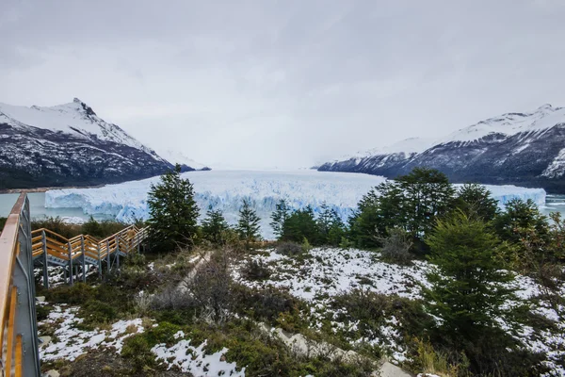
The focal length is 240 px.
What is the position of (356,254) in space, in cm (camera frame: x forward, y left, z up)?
(1686, -516, -463)

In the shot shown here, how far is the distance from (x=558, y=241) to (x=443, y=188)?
16332 mm

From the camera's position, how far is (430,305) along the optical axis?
7797 mm

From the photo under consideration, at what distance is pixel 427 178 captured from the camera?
20500 millimetres

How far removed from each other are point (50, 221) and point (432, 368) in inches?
817

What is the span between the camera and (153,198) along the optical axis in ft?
53.5

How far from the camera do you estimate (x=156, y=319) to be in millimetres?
6184

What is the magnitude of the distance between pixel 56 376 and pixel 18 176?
258ft

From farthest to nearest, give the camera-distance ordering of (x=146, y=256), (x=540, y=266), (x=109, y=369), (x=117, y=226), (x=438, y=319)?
(x=117, y=226), (x=146, y=256), (x=438, y=319), (x=540, y=266), (x=109, y=369)

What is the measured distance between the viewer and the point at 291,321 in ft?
25.2

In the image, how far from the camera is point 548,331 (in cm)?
828

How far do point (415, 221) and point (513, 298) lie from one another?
14204mm

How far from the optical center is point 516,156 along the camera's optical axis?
72.2 m

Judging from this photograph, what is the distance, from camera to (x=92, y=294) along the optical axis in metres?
7.70

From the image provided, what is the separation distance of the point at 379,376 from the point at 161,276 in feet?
26.3

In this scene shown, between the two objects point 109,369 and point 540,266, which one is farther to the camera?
point 540,266

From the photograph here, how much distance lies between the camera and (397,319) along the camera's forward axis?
8430 millimetres

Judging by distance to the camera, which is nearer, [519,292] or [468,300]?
[468,300]

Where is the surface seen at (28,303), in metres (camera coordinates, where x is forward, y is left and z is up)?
(1.81, 1.90, -0.86)

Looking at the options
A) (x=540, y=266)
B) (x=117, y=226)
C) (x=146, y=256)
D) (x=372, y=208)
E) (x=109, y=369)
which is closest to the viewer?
(x=109, y=369)

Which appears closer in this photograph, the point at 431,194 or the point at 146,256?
the point at 146,256

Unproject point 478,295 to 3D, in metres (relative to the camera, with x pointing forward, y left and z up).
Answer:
(7.09, -5.76, -3.13)

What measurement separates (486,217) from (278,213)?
22.9 meters
